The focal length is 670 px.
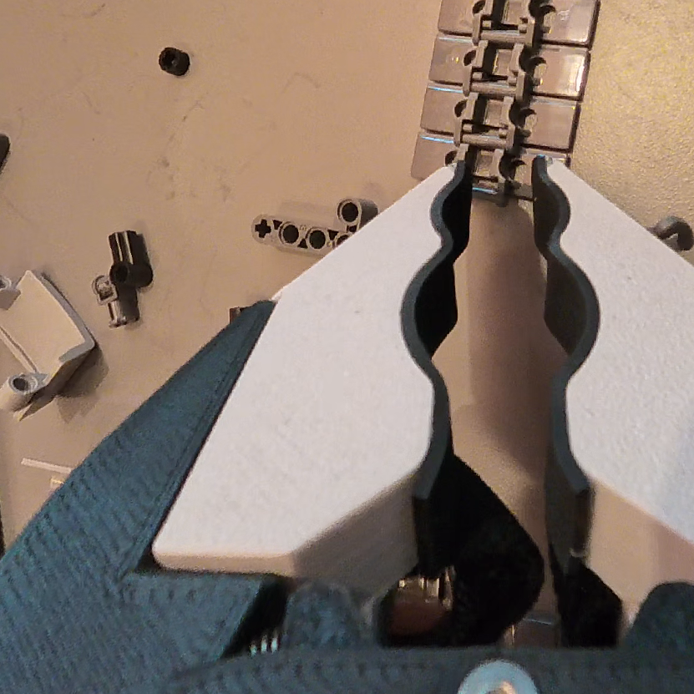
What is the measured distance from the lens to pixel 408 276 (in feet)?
0.33

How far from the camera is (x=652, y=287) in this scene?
0.09 meters

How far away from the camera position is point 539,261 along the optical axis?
0.15 m

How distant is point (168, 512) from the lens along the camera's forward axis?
0.250ft

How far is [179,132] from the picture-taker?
0.661 feet

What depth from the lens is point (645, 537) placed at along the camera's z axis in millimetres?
64
